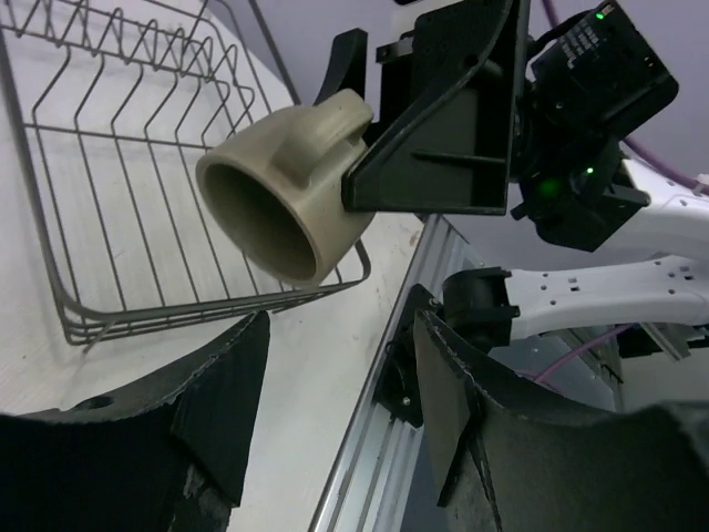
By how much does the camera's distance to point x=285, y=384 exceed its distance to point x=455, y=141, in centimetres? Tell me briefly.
By about 23.6 cm.
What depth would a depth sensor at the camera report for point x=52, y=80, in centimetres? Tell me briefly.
About 40.7 cm.
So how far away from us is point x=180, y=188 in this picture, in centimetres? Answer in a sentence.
Its depth is about 44.6 cm.
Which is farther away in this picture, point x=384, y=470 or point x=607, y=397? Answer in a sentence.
It would be point x=607, y=397.
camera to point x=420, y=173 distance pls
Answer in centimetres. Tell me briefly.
Close to 17.8 cm.
